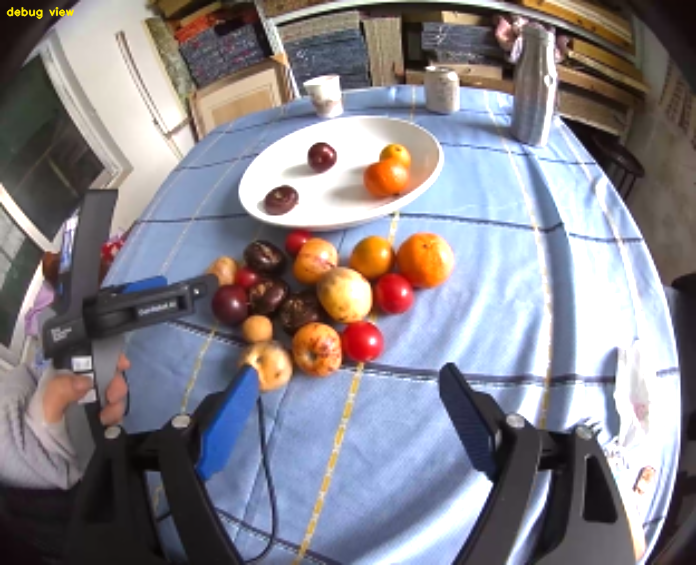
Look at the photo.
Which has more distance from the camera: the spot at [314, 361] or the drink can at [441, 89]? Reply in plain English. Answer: The drink can at [441, 89] is the farther one.
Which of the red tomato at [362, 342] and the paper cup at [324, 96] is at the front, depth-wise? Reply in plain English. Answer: The red tomato is closest.
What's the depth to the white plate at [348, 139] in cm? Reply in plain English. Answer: Approximately 36.1 centimetres.
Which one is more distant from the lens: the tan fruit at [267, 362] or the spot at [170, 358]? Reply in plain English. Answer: It would be the spot at [170, 358].
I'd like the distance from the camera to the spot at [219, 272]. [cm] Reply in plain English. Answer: The depth is 24.4 centimetres.
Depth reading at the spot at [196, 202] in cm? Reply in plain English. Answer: Its depth is about 38.8 centimetres.
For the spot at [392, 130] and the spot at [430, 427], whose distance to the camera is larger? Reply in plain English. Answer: It's the spot at [392, 130].
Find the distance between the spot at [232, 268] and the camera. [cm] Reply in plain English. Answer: Around 24.9 centimetres.
